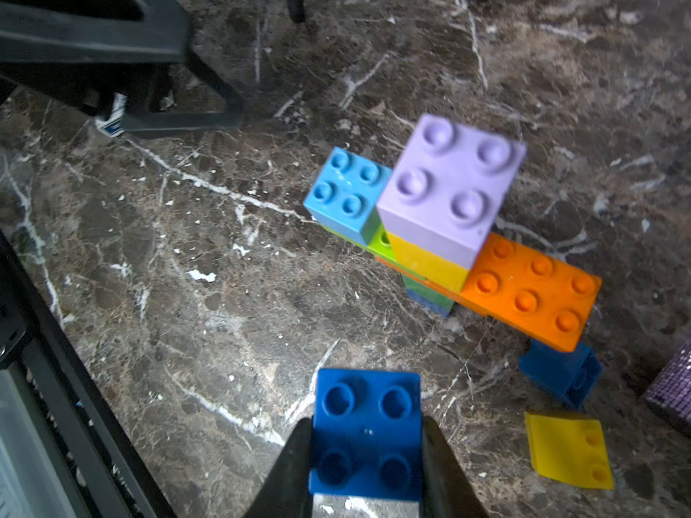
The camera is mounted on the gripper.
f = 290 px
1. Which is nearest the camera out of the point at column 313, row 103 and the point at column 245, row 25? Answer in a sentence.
Of the point at column 313, row 103 and the point at column 245, row 25, nearest the camera position is the point at column 313, row 103.
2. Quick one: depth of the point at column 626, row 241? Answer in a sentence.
The camera sees the point at column 626, row 241 at a depth of 19.8 centimeters.
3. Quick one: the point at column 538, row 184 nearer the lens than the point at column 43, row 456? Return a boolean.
true
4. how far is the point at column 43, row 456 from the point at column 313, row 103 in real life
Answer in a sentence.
The distance separating the point at column 313, row 103 and the point at column 43, row 456 is roughly 40.5 centimeters.
